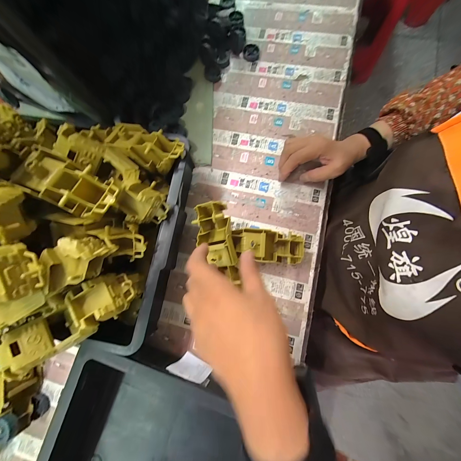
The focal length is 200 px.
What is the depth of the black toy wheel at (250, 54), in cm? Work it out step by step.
Endpoints: (251, 43), (251, 62)
Actual size ~ 4.3 cm
Apparent size = 62 - 43 = 19 px
Depth = focal length * actual size / apparent size = 200 * 4.3 / 19 = 45.3 cm
